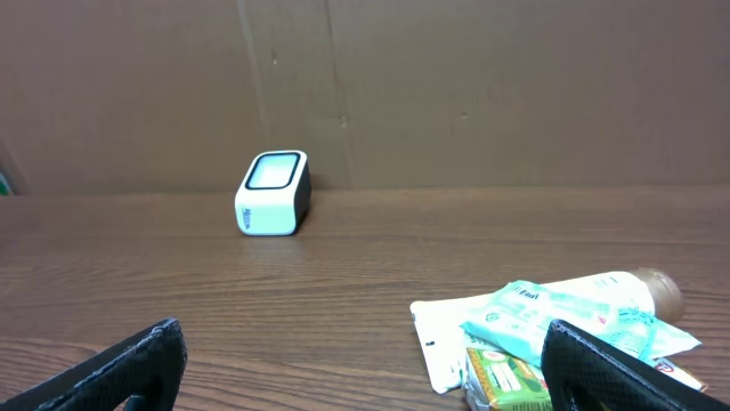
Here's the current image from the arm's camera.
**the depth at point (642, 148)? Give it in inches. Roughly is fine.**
It's roughly 22 in from the lens.

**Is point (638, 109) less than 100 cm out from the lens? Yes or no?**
yes

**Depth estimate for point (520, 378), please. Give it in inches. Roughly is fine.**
It's roughly 9 in from the lens.

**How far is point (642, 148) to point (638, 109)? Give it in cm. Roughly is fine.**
It's about 6 cm.

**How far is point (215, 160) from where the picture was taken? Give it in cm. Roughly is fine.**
Maybe 71 cm.

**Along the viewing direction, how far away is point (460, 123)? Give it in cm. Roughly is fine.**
Estimated at 59 cm.

